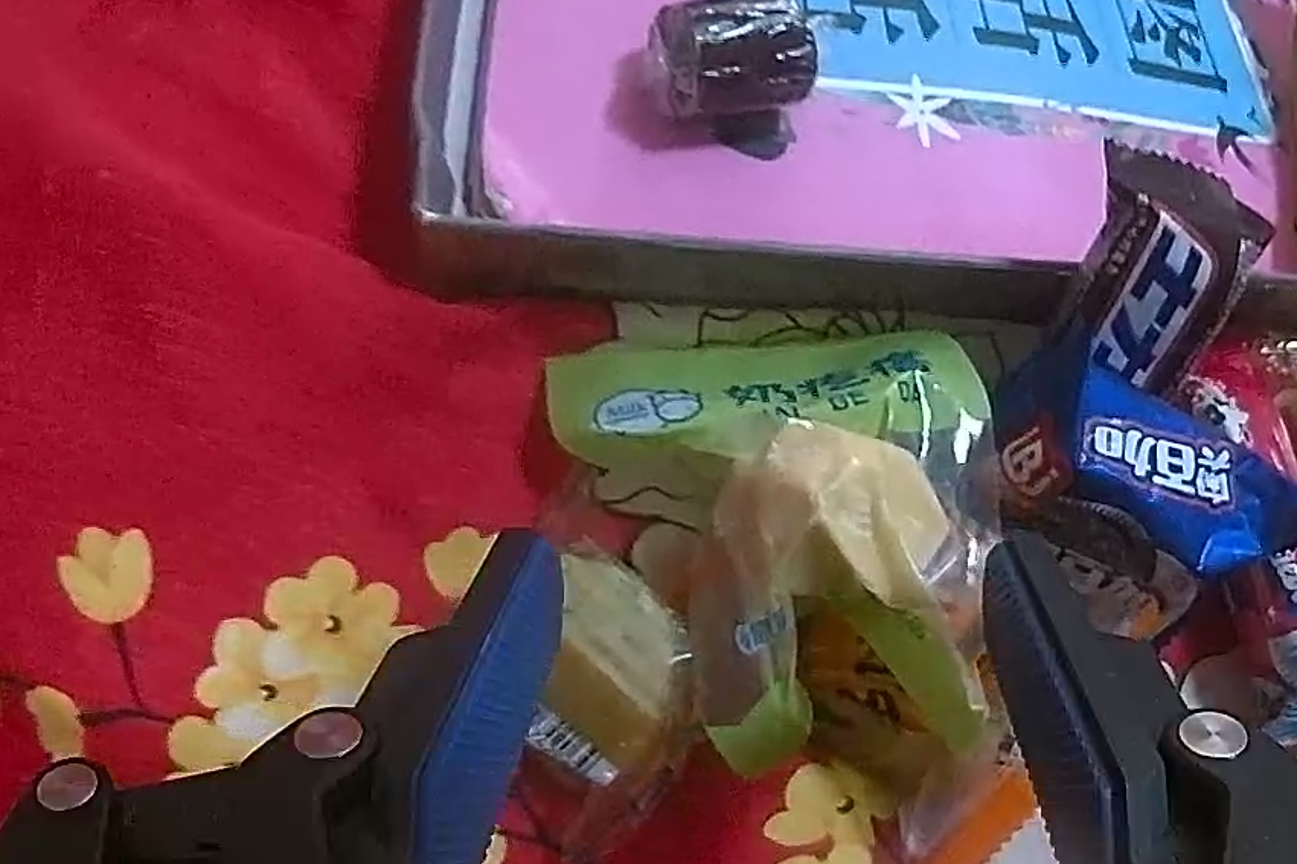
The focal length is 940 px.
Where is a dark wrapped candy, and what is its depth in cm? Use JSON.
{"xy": [729, 51], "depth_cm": 18.6}
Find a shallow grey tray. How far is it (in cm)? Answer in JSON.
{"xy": [451, 58], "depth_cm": 17.8}
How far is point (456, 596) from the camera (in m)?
0.157
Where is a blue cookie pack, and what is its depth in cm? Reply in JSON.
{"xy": [1152, 470], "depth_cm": 15.5}
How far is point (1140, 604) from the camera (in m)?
0.159
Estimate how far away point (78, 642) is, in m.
0.126
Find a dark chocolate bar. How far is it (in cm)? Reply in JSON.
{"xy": [1168, 287], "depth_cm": 16.1}
